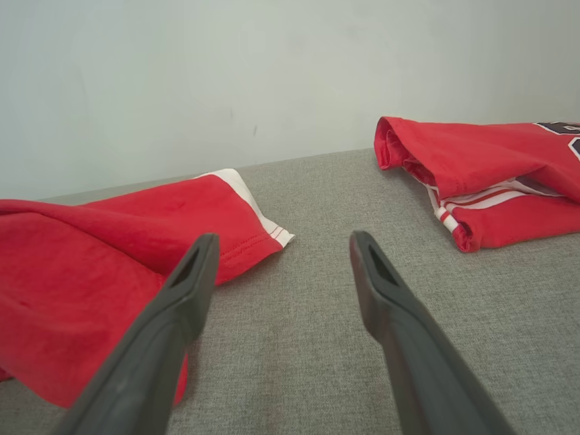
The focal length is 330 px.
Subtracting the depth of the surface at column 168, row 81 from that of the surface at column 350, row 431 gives -39.0 cm.
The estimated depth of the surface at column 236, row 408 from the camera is 15.9 cm.
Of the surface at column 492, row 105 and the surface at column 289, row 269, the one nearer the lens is the surface at column 289, row 269.
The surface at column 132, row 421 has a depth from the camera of 5.5 cm.
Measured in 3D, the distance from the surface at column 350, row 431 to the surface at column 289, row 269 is 11.2 cm.
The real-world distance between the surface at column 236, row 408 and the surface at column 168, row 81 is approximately 51.4 cm.
